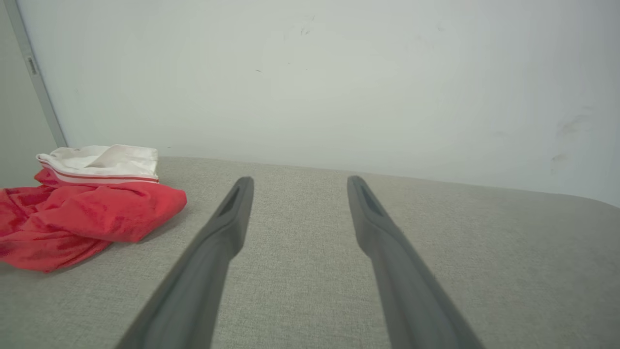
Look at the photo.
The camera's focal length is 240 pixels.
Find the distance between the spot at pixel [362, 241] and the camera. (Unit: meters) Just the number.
0.084
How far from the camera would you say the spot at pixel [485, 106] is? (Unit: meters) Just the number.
0.592
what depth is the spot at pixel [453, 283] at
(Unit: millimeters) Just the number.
253
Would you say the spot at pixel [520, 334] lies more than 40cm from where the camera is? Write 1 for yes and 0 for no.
0
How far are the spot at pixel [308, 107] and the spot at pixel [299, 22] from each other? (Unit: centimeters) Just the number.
19.4
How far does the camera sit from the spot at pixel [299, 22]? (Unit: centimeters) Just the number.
53.0
